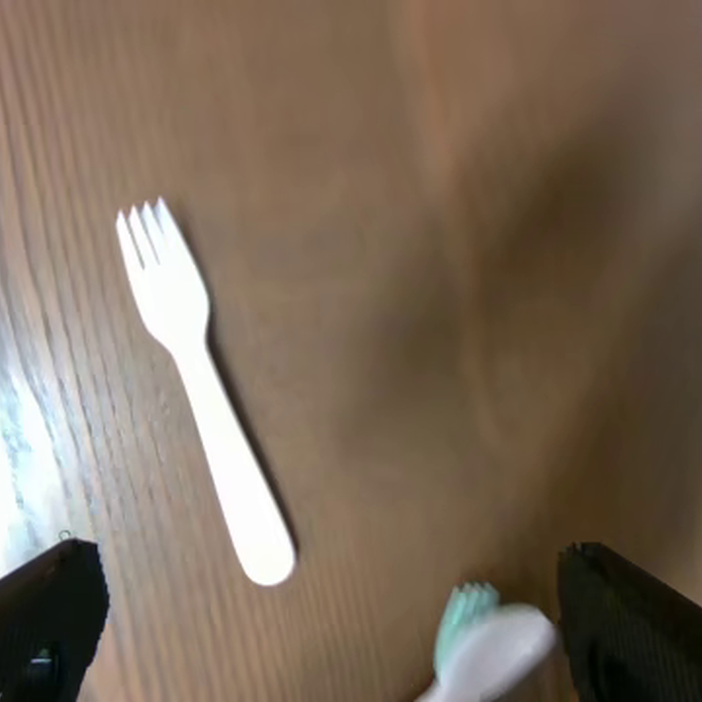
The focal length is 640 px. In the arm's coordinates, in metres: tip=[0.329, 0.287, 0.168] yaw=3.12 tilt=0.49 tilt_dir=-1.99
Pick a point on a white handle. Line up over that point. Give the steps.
White handle: at (248, 506)
Spot straight below the gripper: (237, 430)
Error right in the picture ≈ 0.005 m
Error up in the picture ≈ -0.033 m
Picture right, in the arm's axes = (cos(yaw), sin(yaw)) = (cos(3.12), sin(3.12)) = (-1.000, 0.022)
Picture up, in the arm's axes = (-sin(yaw), cos(yaw)) = (-0.022, -1.000)
Move = error right · picture right + error up · picture up = 0.005 · (-1.000, 0.022) + (-0.033) · (-0.022, -1.000) = (-0.004, 0.033) m
Goal = tip + move = (0.329, 0.287) + (-0.004, 0.033) = (0.325, 0.320) m
Length of the move = √((-0.004)² + 0.033²) = 0.033 m
Lined up already (within 0.02 m)? 0.033 ≥ 0.02, so no
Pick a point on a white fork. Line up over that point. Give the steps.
White fork: at (166, 281)
Spot straight below the gripper: (237, 430)
Error right in the picture ≈ -0.029 m
Error up in the picture ≈ 0.060 m
Picture right, in the arm's axes = (cos(yaw), sin(yaw)) = (cos(3.12), sin(3.12)) = (-1.000, 0.022)
Picture up, in the arm's axes = (-sin(yaw), cos(yaw)) = (-0.022, -1.000)
Move = error right · picture right + error up · picture up = -0.029 · (-1.000, 0.022) + 0.060 · (-0.022, -1.000) = (0.028, -0.061) m
Goal = tip + move = (0.329, 0.287) + (0.028, -0.061) = (0.357, 0.226) m
Length of the move = √(0.028² + (-0.061)²) = 0.067 m
Lined up already (within 0.02 m)? 0.067 ≥ 0.02, so no
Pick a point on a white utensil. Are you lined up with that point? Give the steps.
White utensil: at (504, 644)
Spot straight below the gripper: (237, 430)
Error right in the picture ≈ 0.119 m
Error up in the picture ≈ -0.097 m
Picture right, in the arm's axes = (cos(yaw), sin(yaw)) = (cos(3.12), sin(3.12)) = (-1.000, 0.022)
Picture up, in the arm's axes = (-sin(yaw), cos(yaw)) = (-0.022, -1.000)
Move = error right · picture right + error up · picture up = 0.119 · (-1.000, 0.022) + (-0.097) · (-0.022, -1.000) = (-0.117, 0.100) m
Goal = tip + move = (0.329, 0.287) + (-0.117, 0.100) = (0.212, 0.387) m
Length of the move = √((-0.117)² + 0.100²) = 0.154 m
Lined up (within 0.02 m)? 0.154 ≥ 0.02, so no
